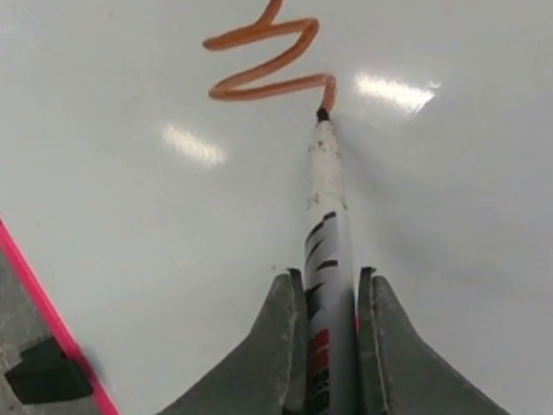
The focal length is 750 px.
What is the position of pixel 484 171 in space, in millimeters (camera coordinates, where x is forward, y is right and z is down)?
(175, 50, -9)

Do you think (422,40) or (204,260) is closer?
(422,40)

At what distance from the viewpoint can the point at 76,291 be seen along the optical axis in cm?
23.8

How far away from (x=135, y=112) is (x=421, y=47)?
0.080 metres

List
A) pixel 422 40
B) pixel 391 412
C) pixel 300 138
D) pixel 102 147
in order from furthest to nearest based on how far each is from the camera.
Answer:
pixel 102 147
pixel 300 138
pixel 422 40
pixel 391 412

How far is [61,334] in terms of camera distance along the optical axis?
0.808 ft

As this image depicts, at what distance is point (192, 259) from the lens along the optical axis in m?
0.217

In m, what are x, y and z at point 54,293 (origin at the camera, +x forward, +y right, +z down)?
(0.241, -0.069, 0.027)

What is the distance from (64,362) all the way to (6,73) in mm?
91

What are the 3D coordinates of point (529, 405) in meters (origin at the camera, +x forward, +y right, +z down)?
(0.194, 0.068, 0.053)

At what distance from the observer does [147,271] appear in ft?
0.737

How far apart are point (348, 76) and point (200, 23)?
1.58 inches

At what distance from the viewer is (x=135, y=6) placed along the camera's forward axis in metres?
0.193

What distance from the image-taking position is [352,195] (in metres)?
0.191

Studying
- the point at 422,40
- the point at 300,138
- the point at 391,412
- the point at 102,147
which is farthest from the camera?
the point at 102,147

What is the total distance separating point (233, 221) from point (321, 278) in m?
0.076

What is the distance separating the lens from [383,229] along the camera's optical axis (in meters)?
0.191

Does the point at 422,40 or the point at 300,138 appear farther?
the point at 300,138

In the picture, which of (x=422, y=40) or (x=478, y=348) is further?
(x=478, y=348)

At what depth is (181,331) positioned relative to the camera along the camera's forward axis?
229 mm

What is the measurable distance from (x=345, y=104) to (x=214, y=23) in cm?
3.8

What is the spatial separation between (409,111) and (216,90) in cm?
5.1

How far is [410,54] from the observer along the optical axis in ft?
0.564
